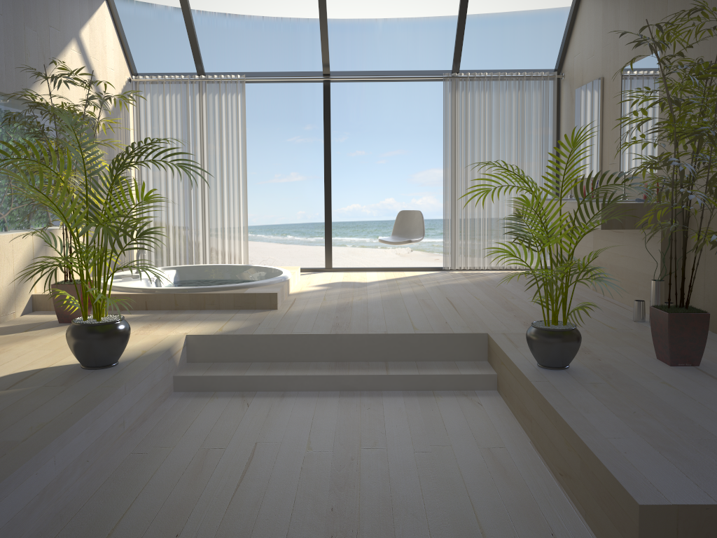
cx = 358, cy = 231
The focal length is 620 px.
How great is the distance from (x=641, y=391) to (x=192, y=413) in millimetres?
2135

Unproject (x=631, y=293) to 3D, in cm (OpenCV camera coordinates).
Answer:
(201, 45, 456)

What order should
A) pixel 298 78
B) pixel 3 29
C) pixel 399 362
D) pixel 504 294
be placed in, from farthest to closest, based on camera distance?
pixel 298 78 → pixel 504 294 → pixel 3 29 → pixel 399 362

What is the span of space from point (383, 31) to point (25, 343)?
1466 cm

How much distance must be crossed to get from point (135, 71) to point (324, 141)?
2.14 meters

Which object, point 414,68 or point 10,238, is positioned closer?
point 10,238

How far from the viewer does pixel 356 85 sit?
1678 cm

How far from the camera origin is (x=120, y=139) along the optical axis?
6268mm

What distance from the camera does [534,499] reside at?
2253 mm

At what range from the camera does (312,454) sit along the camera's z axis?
8.71 feet

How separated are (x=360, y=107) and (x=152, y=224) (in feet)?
35.8

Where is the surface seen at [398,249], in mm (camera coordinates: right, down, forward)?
(1086, 492, 17020)

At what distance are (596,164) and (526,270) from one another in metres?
1.59

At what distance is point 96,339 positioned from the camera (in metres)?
2.97

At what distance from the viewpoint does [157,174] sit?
6.61 meters

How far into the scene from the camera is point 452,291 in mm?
5371

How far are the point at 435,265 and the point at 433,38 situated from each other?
20.0 feet

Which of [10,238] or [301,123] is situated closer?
[10,238]

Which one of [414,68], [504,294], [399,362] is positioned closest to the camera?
[399,362]

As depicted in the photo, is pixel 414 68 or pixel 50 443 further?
pixel 414 68

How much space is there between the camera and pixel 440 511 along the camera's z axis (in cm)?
218

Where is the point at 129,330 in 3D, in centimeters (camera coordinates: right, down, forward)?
(-115, 50, 313)

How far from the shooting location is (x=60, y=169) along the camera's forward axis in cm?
294
